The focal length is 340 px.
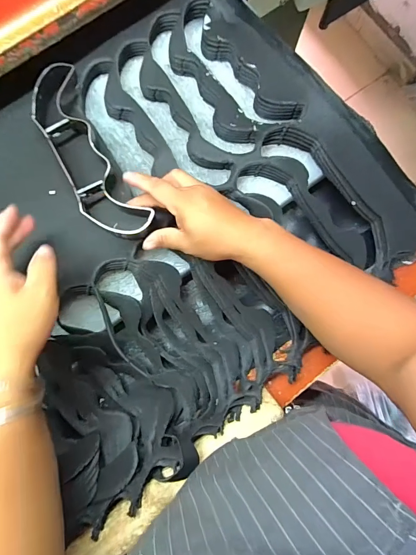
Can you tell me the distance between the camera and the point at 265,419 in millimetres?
383

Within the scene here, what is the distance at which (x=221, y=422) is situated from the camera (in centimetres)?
37.6

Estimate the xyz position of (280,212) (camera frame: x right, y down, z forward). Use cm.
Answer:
(8.8, -8.0, 41.5)

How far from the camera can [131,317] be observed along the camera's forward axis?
0.40 meters

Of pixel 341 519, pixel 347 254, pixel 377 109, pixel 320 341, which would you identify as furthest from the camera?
pixel 377 109

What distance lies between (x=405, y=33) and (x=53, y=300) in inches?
71.09

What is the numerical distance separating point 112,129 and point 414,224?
40.3 centimetres

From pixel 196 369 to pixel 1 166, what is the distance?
1.155 feet

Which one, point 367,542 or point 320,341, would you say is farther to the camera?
point 320,341

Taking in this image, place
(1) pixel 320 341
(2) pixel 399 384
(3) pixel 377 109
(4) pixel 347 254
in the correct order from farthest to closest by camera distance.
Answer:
(3) pixel 377 109, (4) pixel 347 254, (1) pixel 320 341, (2) pixel 399 384

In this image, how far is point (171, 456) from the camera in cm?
37.0

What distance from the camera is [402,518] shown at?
18.4 centimetres

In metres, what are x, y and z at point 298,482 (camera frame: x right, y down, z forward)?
(0.059, 0.135, 0.231)

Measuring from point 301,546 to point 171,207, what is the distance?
285 mm

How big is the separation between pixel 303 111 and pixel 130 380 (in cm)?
39.8

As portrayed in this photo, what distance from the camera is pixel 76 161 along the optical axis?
1.374ft

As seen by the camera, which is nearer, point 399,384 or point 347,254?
point 399,384

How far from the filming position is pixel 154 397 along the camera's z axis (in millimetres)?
404

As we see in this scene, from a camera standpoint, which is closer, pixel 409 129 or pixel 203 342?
pixel 203 342

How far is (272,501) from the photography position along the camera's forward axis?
0.23 m

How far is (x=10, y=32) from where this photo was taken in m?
0.35

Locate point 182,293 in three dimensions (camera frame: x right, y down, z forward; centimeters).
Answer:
(-3.4, 2.0, 45.4)

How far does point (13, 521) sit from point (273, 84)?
1.674ft
